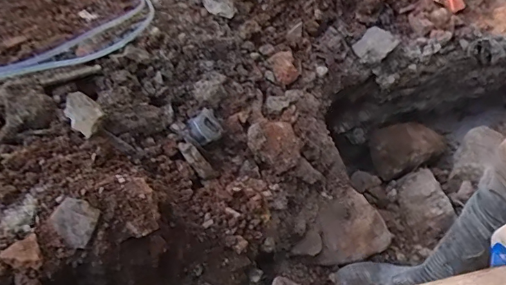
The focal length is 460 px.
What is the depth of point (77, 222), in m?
0.59
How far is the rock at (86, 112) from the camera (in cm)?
74.6
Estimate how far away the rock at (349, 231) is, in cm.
94.2
